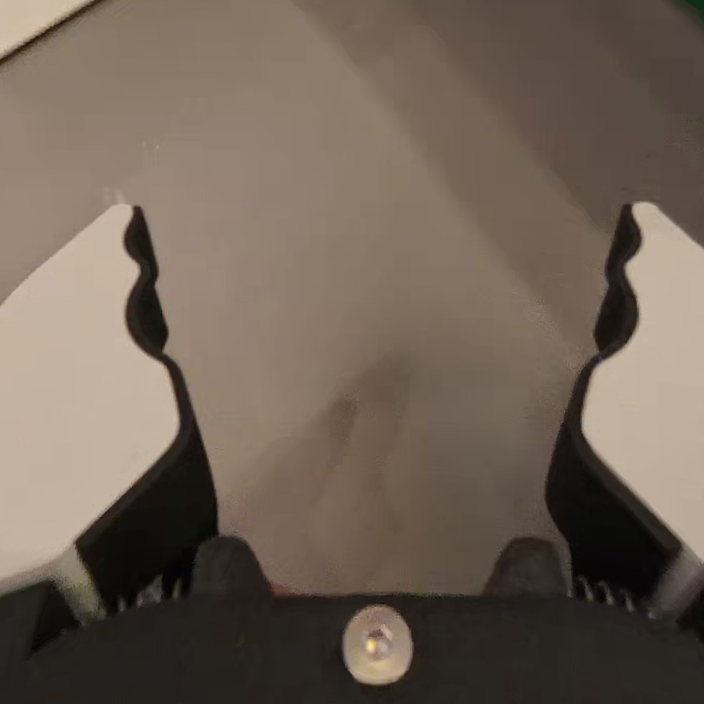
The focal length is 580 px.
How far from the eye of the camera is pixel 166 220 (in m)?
0.221

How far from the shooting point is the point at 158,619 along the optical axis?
0.188 feet

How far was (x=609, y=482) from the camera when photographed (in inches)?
2.70

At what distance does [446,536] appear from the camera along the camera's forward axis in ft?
0.675

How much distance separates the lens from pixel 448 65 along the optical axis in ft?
0.702

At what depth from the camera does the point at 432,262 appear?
0.691 ft

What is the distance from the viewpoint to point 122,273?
100 mm

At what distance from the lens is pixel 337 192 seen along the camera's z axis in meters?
0.215
